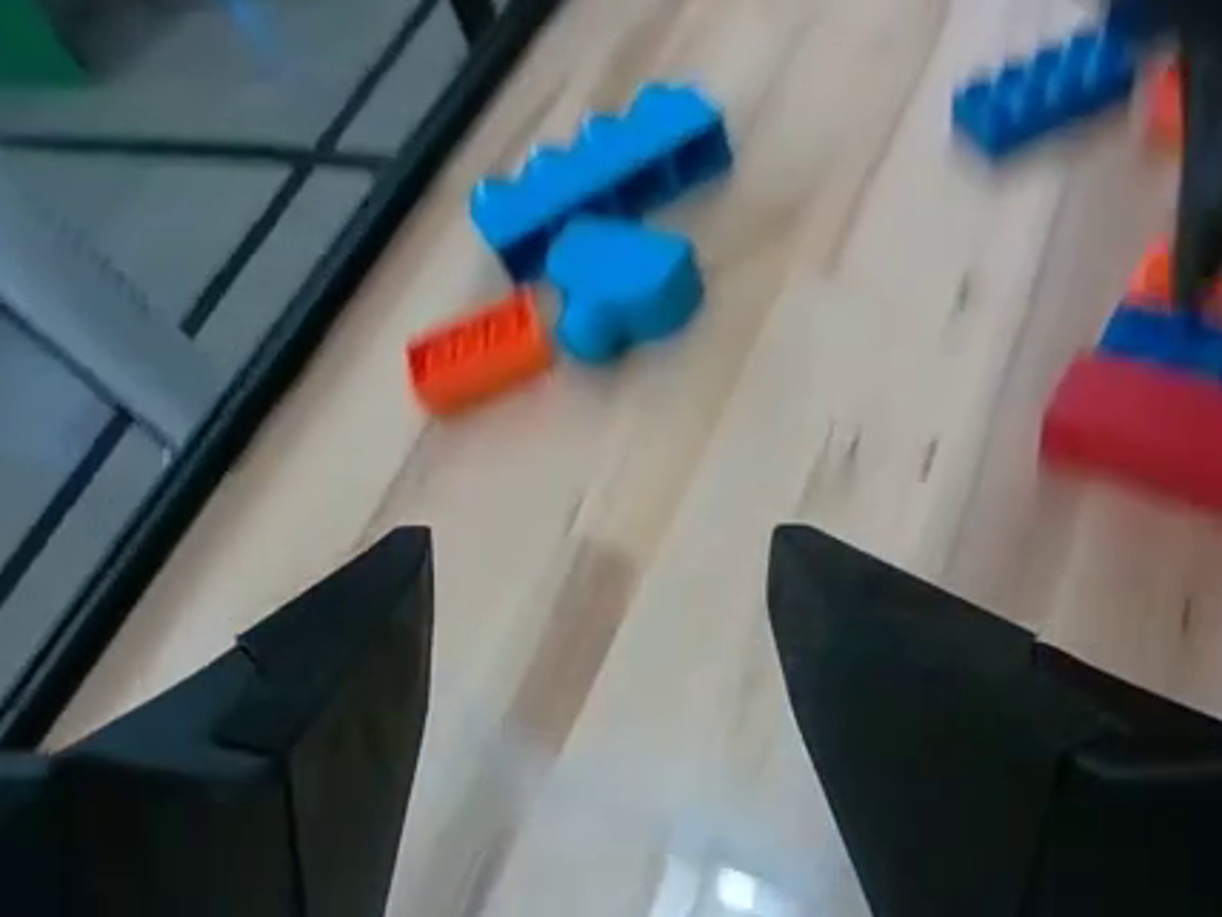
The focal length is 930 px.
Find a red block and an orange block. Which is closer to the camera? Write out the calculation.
Red block: at (1149, 427), depth ≈ 28.3 cm
Orange block: at (483, 355), depth ≈ 42.0 cm
Depths: 28.3 < 42.0
Closer to the camera: red block
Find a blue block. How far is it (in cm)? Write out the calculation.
Pixel: (649, 149)
Opposite edges: (487, 238), (717, 111)
Apparent size = sqrt((717 - 487)^2 + (238 - 111)^2) = 263 px
Actual size ≈ 12.5 cm
Distance from the camera = focal length * actual size / apparent size = 930 * 12.5 / 263 = 44.2 cm
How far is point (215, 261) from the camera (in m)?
2.143
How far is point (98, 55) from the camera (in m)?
3.121
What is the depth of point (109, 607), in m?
0.430
